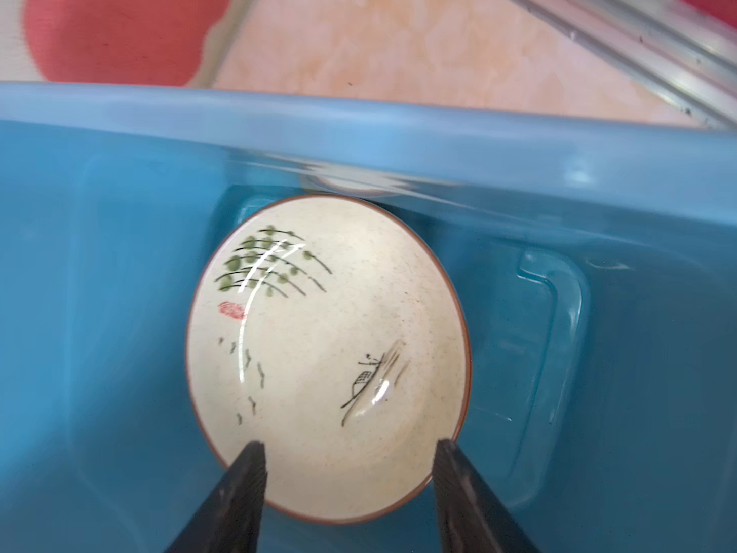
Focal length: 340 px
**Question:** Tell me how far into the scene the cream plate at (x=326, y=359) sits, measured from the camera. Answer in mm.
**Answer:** I'd estimate 221 millimetres.

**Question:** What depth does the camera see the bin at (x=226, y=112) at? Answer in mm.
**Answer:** Approximately 93 millimetres.

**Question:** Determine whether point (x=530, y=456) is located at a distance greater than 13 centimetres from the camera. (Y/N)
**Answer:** Y.

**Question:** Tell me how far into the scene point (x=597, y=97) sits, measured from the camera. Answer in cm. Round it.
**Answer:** About 22 centimetres.

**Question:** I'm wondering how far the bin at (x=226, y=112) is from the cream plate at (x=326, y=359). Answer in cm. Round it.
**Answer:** Close to 16 centimetres.

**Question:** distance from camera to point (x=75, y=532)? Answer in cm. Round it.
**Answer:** About 18 centimetres from the camera.

